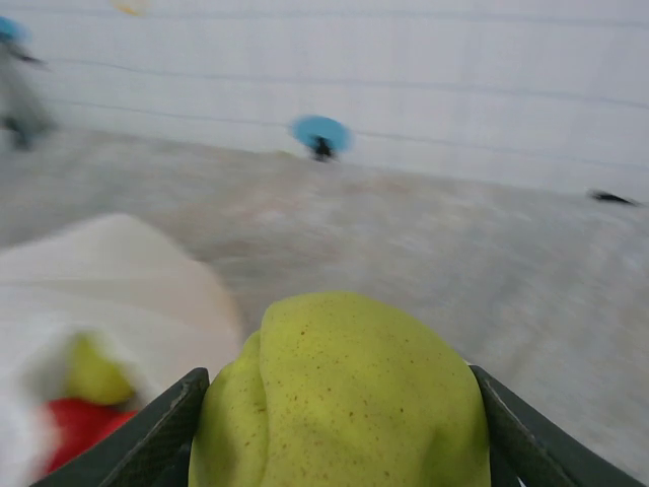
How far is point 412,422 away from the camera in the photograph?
69mm

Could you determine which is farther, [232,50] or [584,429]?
[232,50]

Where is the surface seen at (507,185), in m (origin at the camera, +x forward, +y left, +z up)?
(0.517, -0.235, 0.077)

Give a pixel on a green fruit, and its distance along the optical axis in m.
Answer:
(345, 396), 0.070 m

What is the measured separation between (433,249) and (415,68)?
0.692 feet

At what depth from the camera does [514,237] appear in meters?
0.452

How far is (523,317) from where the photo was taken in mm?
386

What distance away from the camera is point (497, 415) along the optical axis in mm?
73

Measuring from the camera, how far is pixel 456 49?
0.429 meters

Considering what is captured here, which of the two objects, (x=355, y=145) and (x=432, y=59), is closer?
(x=432, y=59)

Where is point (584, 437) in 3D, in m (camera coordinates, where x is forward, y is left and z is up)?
(0.311, -0.204, -0.154)

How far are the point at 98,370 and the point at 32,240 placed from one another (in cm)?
30.6

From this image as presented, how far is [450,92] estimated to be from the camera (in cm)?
46.6

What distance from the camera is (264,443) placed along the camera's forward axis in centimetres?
6.7

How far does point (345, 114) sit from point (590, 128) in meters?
0.292

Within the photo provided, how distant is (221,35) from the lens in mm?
508

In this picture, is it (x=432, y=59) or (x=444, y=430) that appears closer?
(x=444, y=430)

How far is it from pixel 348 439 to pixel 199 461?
3.4cm
